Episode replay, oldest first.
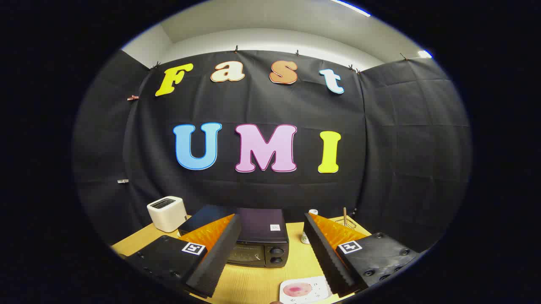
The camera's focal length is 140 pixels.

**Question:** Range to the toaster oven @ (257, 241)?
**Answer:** 287 mm

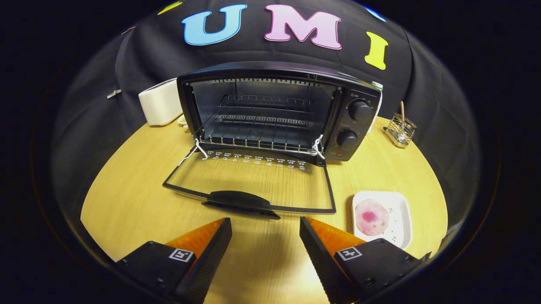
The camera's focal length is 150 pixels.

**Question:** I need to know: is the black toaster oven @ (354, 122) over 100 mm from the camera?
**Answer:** Yes

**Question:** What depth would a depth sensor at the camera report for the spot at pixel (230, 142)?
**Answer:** 267 mm

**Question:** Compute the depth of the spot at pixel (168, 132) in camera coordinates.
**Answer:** 385 mm

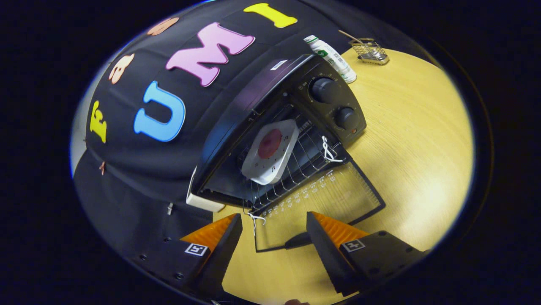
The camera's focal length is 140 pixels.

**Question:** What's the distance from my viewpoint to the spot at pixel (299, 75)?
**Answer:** 125 mm

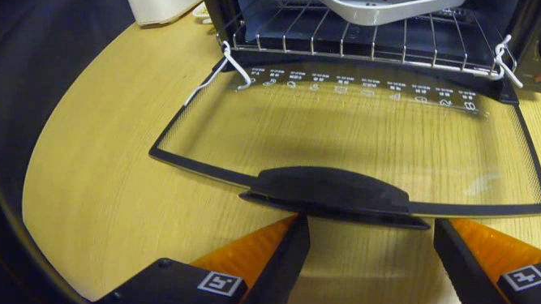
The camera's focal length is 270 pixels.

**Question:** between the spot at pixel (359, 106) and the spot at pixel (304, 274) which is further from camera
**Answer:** The spot at pixel (359, 106)

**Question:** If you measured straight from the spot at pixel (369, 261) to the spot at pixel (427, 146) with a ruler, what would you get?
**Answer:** 104 mm

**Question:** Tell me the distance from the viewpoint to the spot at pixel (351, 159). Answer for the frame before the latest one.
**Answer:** 187 mm

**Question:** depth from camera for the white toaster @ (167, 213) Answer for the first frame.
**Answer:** 438 mm

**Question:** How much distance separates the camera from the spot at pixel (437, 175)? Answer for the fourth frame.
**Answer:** 156 mm

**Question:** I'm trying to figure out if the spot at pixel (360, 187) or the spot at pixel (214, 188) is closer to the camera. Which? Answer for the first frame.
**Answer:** The spot at pixel (214, 188)

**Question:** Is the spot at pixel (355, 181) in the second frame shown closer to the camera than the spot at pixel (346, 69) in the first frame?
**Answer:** Yes

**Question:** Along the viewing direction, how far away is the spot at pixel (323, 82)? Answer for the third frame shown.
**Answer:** 128 mm

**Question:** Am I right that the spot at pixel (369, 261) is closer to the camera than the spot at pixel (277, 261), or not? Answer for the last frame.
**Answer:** No

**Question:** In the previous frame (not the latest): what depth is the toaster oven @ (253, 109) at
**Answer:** 146 mm

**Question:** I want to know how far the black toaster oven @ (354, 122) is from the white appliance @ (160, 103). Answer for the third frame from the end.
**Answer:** 515 mm

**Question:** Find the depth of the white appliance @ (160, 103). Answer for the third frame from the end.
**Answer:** 344 mm

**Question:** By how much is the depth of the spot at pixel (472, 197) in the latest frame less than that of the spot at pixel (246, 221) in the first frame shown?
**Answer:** 256 mm

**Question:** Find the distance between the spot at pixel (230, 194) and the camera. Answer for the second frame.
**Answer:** 187 mm

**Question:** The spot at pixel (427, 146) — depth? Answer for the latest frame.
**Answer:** 169 mm

